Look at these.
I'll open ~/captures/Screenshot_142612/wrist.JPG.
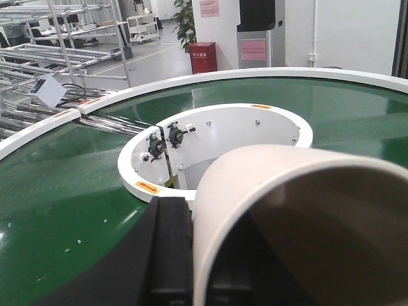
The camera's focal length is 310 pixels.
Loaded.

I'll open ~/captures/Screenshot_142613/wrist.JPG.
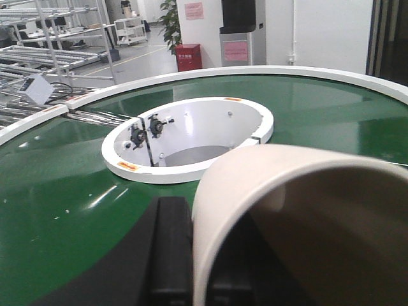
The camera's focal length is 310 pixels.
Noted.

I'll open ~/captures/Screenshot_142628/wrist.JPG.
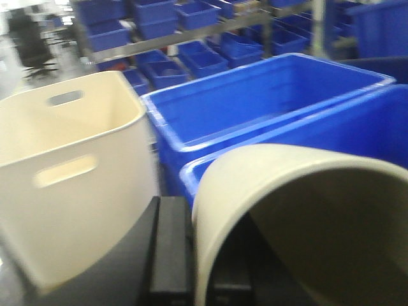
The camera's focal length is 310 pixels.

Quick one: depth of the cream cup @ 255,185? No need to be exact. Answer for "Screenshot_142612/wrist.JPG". 9cm
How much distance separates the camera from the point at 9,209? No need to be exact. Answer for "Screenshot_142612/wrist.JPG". 88cm
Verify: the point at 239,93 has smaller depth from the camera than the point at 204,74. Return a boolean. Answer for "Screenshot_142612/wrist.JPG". true
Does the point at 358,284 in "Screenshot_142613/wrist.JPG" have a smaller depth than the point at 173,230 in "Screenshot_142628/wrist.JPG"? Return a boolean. false
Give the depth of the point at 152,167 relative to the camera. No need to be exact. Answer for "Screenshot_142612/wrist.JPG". 115cm
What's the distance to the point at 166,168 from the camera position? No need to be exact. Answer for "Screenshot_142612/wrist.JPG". 122cm
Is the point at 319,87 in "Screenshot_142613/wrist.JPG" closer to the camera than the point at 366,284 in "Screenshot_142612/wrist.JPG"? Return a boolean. false
